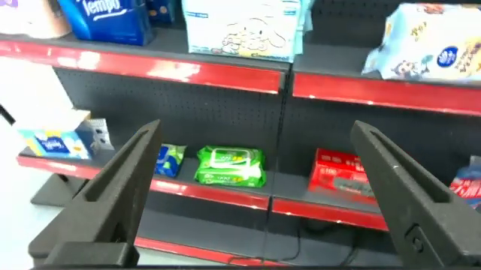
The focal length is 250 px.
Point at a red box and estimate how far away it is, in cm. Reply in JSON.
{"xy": [342, 174], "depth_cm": 66.4}
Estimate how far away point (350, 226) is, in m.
1.013
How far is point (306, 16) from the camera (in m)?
0.535
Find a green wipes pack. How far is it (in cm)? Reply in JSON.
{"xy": [228, 166], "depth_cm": 70.6}
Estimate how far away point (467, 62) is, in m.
0.383
